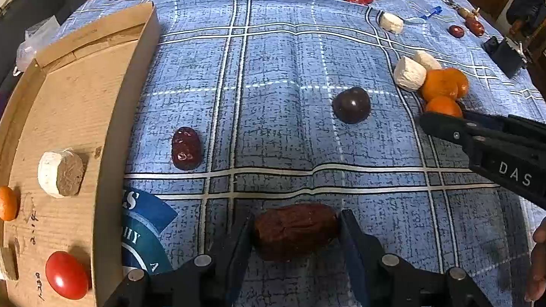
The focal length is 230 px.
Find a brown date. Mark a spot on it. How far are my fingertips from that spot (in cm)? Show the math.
Where the fingertips would meet: at (296, 215), depth: about 13.1 cm
Brown date: at (296, 231), depth: about 10.0 cm
Ahead = object depth - fingertip depth = 10.0 - 13.1 = -3.1 cm
Right of the fingertips: about 0.0 cm
Down from the fingertips: about -0.1 cm
Total distance = sqrt(ahead^2 + right^2 + down^2) = sqrt((-3.1)^2 + 0.0^2 + (-0.1)^2) = 3.1 cm
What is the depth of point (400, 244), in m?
0.128
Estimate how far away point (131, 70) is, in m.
0.128
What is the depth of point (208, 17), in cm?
20.9
